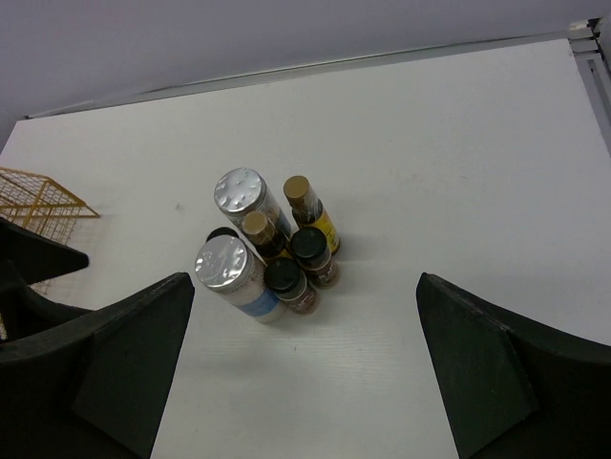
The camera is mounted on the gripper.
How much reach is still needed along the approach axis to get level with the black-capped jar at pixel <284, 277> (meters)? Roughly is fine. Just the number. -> 0.14
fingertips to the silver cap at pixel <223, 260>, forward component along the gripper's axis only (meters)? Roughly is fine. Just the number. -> 0.14
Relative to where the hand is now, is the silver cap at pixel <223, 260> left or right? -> left
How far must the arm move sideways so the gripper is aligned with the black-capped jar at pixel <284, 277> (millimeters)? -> left: 19
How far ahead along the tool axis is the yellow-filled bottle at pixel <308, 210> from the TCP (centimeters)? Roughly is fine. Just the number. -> 20
